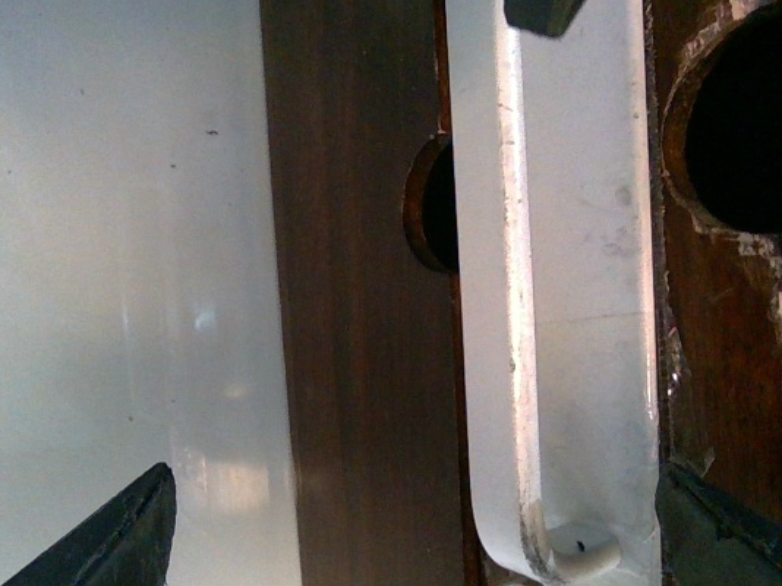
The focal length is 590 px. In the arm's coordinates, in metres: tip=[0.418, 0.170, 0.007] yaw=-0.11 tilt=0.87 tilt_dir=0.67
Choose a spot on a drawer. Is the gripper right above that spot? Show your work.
Drawer: pixel (352, 362)
Spot straight below the gripper: (114, 420)
Error right in the picture ≈ 0.058 m
Error up in the picture ≈ 0.023 m
Picture right, in the arm's axes = (cos(yaw), sin(yaw)) = (cos(-0.11), sin(-0.11)) = (0.994, -0.110)
Picture up, in the arm's axes = (-sin(yaw), cos(yaw)) = (0.110, 0.994)
Move = error right · picture right + error up · picture up = 0.058 · (0.994, -0.110) + 0.023 · (0.110, 0.994) = (0.060, 0.016) m
Goal = tip + move = (0.418, 0.170) + (0.060, 0.016) = (0.478, 0.186) m
Distance to move = √(0.060² + 0.016²) = 0.062 m
Lined up (within 0.02 m)? 0.062 ≥ 0.02, so no
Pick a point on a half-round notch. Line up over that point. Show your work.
Half-round notch: pixel (431, 207)
Spot straight below the gripper: (114, 420)
Error right in the picture ≈ 0.047 m
Error up in the picture ≈ 0.066 m
Picture right, in the arm's axes = (cos(yaw), sin(yaw)) = (cos(-0.11), sin(-0.11)) = (0.994, -0.110)
Picture up, in the arm's axes = (-sin(yaw), cos(yaw)) = (0.110, 0.994)
Move = error right · picture right + error up · picture up = 0.047 · (0.994, -0.110) + 0.066 · (0.110, 0.994) = (0.054, 0.060) m
Goal = tip + move = (0.418, 0.170) + (0.054, 0.060) = (0.472, 0.230) m
Distance to move = √(0.054² + 0.060²) = 0.081 m
Lined up before the move (within 0.02 m)? 0.081 ≥ 0.02, so no
